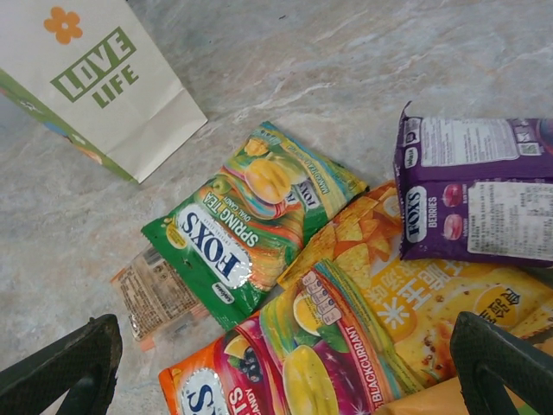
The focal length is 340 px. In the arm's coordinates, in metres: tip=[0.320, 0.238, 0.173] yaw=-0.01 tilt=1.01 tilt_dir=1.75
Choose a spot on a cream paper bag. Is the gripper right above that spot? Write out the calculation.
Cream paper bag: pixel (83, 67)
Going straight down, the gripper lands at: (350, 370)
Offset right in the image ≈ -0.185 m
Offset up in the image ≈ 0.225 m
Image right, in the arm's axes = (cos(yaw), sin(yaw)) = (cos(-0.01), sin(-0.01)) = (1.000, -0.010)
Image up, in the arm's axes = (-sin(yaw), cos(yaw)) = (0.010, 1.000)
Move = offset right × image right + offset up × image up = -0.185 × (1.000, -0.010) + 0.225 × (0.010, 1.000) = (-0.183, 0.227) m
Goal = tip + move = (0.320, 0.238) + (-0.183, 0.227) = (0.137, 0.465) m
Length of the move = √((-0.183)² + 0.227²) = 0.292 m
Lined up (within 0.02 m)? 0.292 ≥ 0.02, so no
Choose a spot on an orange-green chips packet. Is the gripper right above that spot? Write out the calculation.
Orange-green chips packet: pixel (408, 303)
Going straight down, the gripper lands at: (350, 370)
Offset right in the image ≈ 0.040 m
Offset up in the image ≈ 0.038 m
Image right, in the arm's axes = (cos(yaw), sin(yaw)) = (cos(-0.01), sin(-0.01)) = (1.000, -0.010)
Image up, in the arm's axes = (-sin(yaw), cos(yaw)) = (0.010, 1.000)
Move = offset right × image right + offset up × image up = 0.040 × (1.000, -0.010) + 0.038 × (0.010, 1.000) = (0.040, 0.038) m
Goal = tip + move = (0.320, 0.238) + (0.040, 0.038) = (0.360, 0.276) m
Length of the move = √(0.040² + 0.038²) = 0.055 m
Lined up (within 0.02 m)? 0.055 ≥ 0.02, so no
